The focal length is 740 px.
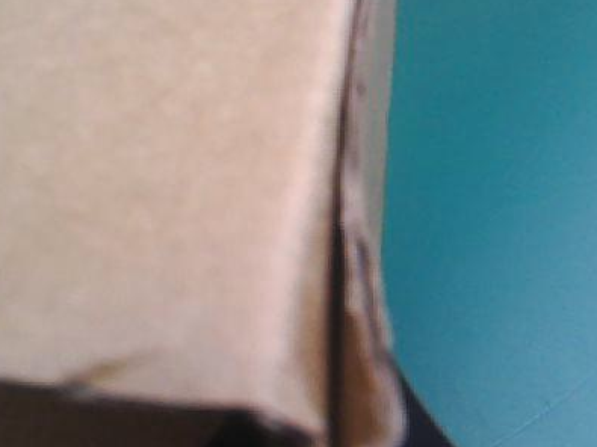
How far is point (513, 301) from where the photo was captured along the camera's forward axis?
9.78 inches

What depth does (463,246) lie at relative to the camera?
0.263 m

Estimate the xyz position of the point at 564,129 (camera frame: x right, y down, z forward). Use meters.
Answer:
(0.103, -0.036, 0.285)

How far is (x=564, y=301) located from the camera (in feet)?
0.807

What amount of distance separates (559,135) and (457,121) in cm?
4.0

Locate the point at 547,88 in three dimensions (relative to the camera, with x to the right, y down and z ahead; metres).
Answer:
(0.101, -0.055, 0.298)

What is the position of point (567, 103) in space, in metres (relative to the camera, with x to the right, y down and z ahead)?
(0.106, -0.048, 0.292)

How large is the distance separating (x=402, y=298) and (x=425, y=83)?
4.08 inches

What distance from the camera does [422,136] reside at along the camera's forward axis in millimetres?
297

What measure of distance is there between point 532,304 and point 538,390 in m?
0.030

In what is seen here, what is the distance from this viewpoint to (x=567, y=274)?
0.251m

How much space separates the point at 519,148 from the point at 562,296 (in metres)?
0.064

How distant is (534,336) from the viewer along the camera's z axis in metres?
0.241

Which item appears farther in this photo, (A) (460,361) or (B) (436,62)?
(B) (436,62)

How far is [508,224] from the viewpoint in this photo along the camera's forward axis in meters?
0.265

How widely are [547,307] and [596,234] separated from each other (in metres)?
0.034

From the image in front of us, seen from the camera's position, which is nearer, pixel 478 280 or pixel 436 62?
pixel 478 280

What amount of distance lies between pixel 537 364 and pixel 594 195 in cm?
7.1

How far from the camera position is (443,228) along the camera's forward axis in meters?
0.269

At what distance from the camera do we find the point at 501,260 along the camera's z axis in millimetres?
258
